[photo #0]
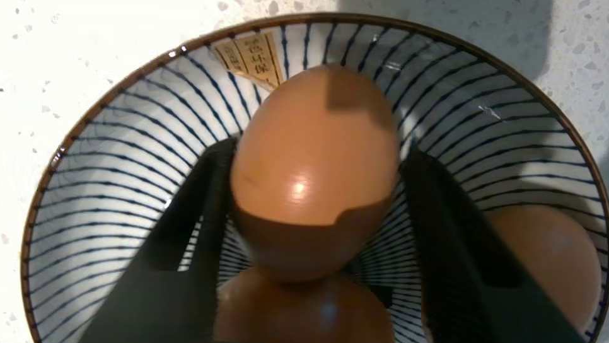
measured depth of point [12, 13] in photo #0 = 12.0 centimeters.
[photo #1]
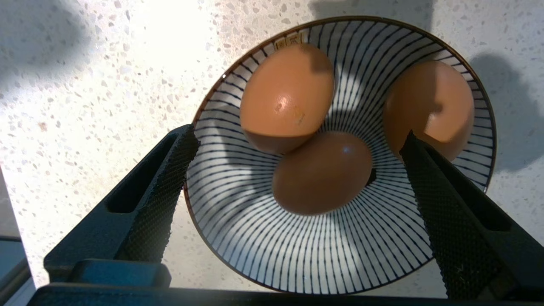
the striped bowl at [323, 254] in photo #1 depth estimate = 21.0 centimeters.
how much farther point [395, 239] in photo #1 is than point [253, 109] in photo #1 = 7.4 centimeters.
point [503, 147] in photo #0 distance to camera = 14.1 centimeters.
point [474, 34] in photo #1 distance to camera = 16.2 centimeters.
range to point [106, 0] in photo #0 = 12.1 centimeters.
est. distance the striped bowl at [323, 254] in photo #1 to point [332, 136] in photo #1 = 11.0 centimeters.
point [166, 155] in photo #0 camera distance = 13.4 centimeters.
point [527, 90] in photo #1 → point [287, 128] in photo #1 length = 16.7 centimeters.
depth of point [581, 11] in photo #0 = 13.1 centimeters.
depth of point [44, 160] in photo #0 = 13.7 centimeters.
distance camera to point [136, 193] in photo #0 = 13.5 centimeters.
